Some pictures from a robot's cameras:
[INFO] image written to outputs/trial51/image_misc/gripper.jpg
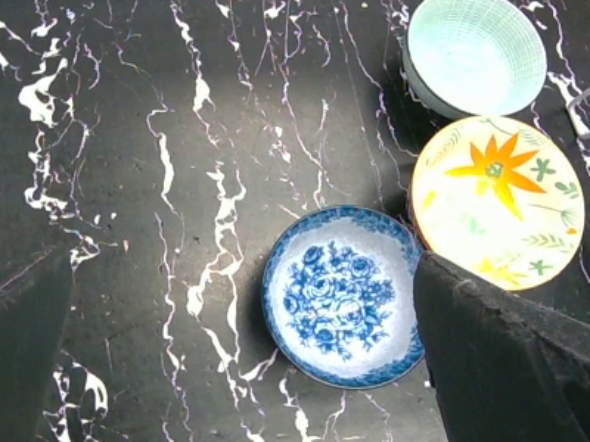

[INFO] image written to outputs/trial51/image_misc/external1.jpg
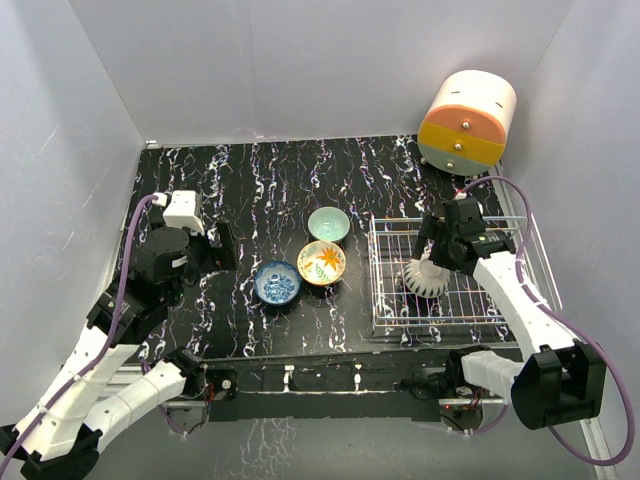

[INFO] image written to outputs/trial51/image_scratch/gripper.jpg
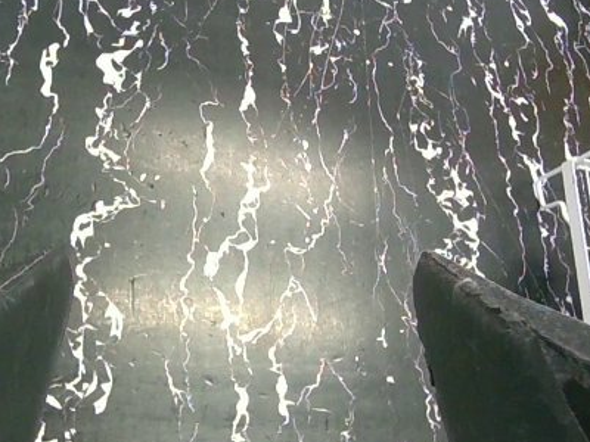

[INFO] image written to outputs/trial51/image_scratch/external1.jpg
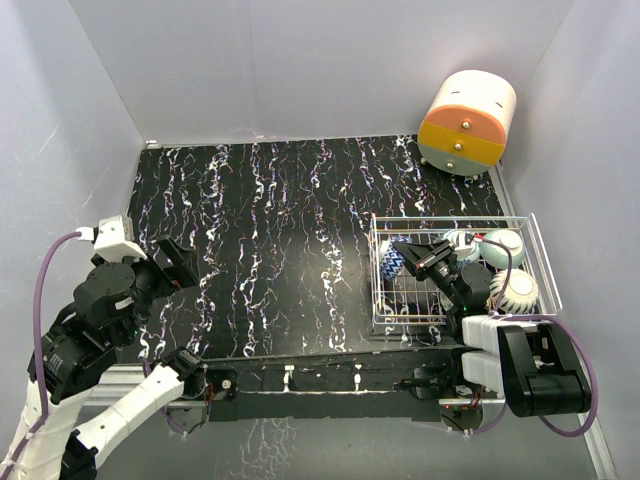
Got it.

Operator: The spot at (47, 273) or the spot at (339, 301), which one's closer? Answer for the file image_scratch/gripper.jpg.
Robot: the spot at (47, 273)
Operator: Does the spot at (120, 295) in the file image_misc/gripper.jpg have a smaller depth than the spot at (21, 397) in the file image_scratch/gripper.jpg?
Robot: no
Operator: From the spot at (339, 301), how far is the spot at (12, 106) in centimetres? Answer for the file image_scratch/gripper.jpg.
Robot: about 31.6 cm
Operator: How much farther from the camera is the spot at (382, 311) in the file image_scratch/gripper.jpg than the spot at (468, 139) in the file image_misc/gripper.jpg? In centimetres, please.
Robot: 9.3 cm
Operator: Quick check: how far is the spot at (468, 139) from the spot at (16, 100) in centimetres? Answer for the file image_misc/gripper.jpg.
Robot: about 33.6 cm
